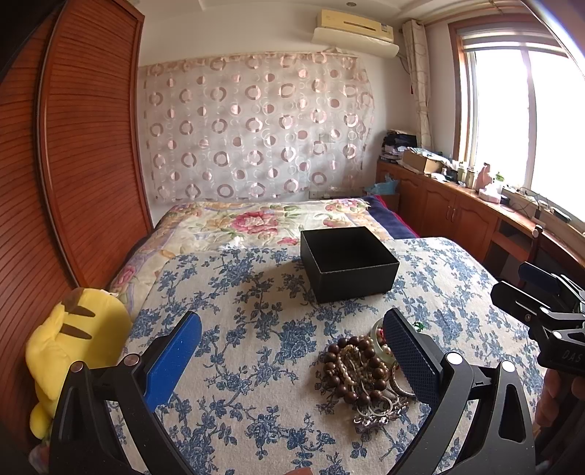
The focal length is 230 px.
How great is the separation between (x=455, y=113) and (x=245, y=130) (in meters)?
1.980

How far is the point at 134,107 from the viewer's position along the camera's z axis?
32.98 inches

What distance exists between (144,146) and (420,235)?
106.08 inches

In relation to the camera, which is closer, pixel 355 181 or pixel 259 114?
pixel 259 114

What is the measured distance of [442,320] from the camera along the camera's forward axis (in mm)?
275

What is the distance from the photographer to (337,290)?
313mm

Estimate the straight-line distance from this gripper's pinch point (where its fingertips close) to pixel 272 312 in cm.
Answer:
18.7

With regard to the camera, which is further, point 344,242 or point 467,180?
point 467,180

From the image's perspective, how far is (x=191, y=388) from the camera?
0.197 metres

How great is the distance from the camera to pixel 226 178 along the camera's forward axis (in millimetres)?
2045

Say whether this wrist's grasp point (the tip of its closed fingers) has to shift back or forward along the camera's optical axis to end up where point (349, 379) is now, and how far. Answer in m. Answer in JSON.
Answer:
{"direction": "forward", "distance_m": 0.073}

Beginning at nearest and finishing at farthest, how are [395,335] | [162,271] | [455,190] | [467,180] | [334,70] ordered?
1. [395,335]
2. [162,271]
3. [455,190]
4. [467,180]
5. [334,70]

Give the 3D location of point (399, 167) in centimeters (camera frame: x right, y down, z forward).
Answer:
(100.9, -77.2, 185.6)

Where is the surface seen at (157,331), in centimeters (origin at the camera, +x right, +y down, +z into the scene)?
(-19.2, 11.7, 26.2)

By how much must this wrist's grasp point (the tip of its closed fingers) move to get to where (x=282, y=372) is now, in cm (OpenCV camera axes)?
(-1.1, 10.4, 9.5)

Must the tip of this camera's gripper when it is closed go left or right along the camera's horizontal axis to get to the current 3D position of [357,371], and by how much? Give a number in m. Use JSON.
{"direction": "right", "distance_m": 0.072}

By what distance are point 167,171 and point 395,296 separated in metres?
2.251

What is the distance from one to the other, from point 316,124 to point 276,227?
1.326 m

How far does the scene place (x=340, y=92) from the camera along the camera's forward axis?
1.767 m

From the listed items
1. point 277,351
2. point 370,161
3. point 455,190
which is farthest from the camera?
point 370,161

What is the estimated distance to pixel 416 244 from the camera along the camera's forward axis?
1.546 ft

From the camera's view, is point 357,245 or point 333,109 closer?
point 357,245

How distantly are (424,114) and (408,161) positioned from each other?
590 millimetres

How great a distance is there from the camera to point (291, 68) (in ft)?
5.248

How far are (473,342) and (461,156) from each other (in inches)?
80.52

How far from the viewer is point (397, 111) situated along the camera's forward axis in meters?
1.917

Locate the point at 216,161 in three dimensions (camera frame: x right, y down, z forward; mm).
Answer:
(-720, -831, 1946)
